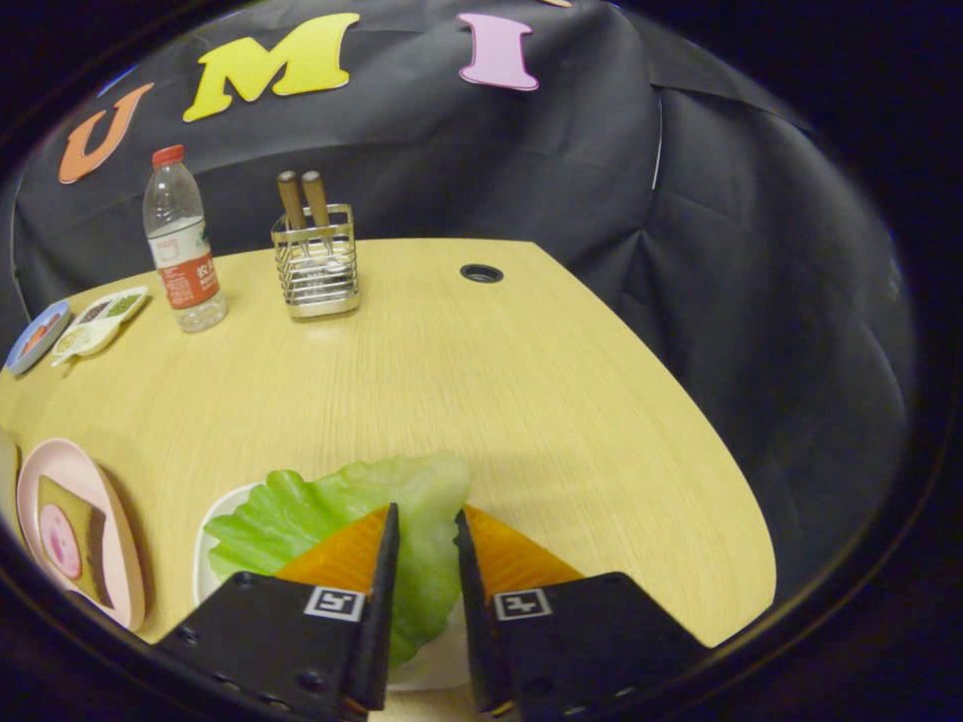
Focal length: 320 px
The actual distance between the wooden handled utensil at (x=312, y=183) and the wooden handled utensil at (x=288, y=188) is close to 1.9 cm.
